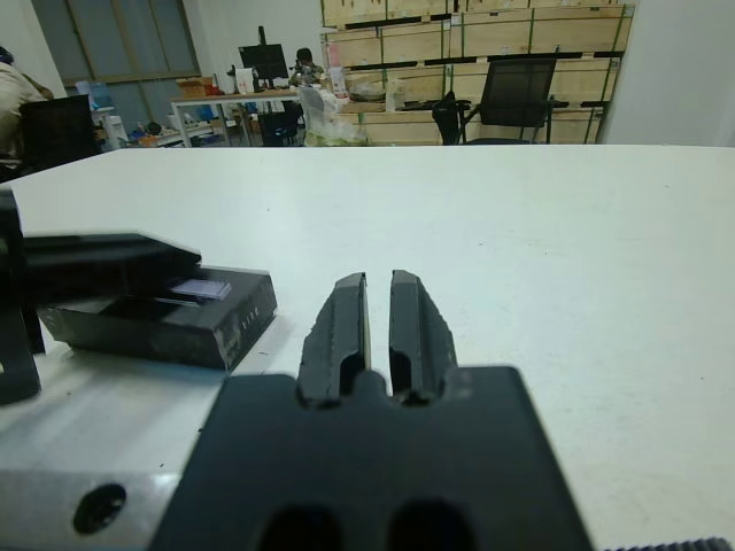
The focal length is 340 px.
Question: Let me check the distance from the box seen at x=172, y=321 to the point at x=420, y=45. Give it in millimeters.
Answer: They're about 2670 millimeters apart.

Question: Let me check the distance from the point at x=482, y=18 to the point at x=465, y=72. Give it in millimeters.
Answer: They're about 291 millimeters apart.

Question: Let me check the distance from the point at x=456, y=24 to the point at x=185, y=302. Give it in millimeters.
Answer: They're about 2628 millimeters apart.

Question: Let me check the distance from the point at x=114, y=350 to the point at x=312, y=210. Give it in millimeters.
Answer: They're about 235 millimeters apart.

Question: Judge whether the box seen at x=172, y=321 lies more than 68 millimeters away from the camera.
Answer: Yes

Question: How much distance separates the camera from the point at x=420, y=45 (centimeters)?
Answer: Roughly 222.9 centimeters.

